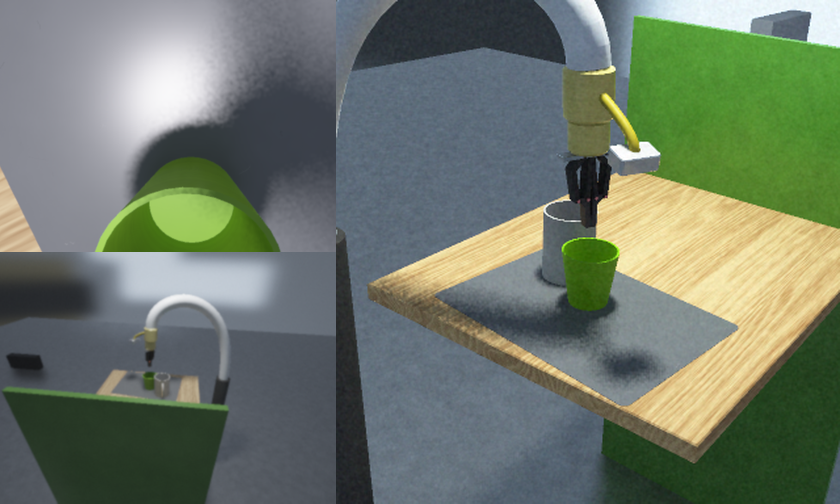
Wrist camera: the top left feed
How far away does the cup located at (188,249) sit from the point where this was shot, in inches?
I'd say 10.5in.

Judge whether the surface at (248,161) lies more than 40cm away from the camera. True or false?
false

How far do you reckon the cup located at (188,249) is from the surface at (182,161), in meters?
approx 0.061m

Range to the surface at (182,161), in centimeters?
I'd estimate 25.0cm.

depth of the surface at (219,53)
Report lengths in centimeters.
Depth: 24.9cm.

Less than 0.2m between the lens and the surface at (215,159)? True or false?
false

